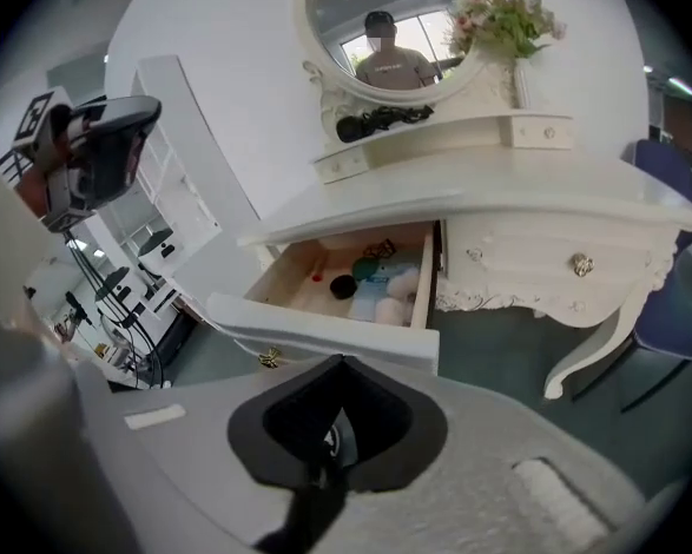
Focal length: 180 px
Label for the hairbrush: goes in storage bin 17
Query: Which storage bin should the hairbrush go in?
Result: The hairbrush should go in storage bin 17.
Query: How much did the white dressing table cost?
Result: I can't tell the table's price from the photo.
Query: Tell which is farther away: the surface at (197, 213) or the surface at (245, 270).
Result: surface at (197, 213)
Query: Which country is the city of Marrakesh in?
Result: Marrakesh is in Morocco.
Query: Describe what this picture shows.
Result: A gripper is in front of a cream dressing table with a round mirror, flowers and an open drawer holding a few small items, with a person reflected in the mirror.
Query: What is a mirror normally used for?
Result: Seeing your own reflection
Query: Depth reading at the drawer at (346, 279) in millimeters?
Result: 340
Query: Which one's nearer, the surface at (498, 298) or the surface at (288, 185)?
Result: surface at (498, 298)
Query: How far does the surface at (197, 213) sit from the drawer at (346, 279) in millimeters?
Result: 1558
